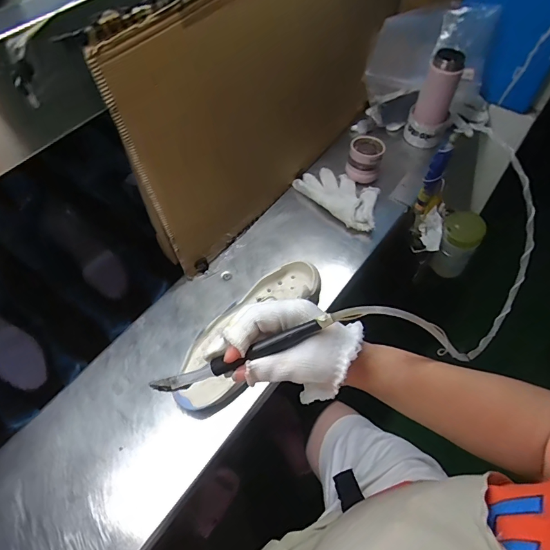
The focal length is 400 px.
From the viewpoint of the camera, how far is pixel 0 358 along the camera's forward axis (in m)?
0.631

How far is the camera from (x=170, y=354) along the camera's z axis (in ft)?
2.011

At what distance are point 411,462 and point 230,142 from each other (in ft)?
2.084

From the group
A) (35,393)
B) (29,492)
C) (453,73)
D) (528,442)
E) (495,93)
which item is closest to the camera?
(528,442)

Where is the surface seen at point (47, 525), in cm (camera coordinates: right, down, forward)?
(-28.2, 31.0, 49.1)

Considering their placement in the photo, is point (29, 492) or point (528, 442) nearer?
point (528, 442)

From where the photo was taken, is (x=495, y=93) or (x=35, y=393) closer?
(x=35, y=393)

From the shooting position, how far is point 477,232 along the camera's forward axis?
2.561ft

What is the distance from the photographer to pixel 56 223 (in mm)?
738

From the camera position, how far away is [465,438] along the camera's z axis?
0.357 metres

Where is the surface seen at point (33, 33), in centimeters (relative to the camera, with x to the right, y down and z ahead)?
(-19.4, -19.4, 31.8)

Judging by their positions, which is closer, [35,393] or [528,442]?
[528,442]

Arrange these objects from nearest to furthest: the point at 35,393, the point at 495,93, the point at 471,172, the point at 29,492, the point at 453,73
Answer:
the point at 29,492 < the point at 35,393 < the point at 453,73 < the point at 495,93 < the point at 471,172

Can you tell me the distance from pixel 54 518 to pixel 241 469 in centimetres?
73.6

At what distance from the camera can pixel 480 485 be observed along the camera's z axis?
0.255 metres

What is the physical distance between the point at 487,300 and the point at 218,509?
0.866 m

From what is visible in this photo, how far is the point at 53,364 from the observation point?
2.140 ft

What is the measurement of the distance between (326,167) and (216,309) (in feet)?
1.313

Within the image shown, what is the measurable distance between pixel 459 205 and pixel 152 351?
1.037 m

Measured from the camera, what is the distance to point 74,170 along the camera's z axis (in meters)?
0.867

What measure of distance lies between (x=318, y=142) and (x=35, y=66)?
601 millimetres

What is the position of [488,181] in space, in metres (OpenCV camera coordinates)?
(0.590, -0.257, 1.093)

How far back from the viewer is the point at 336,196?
77.0cm
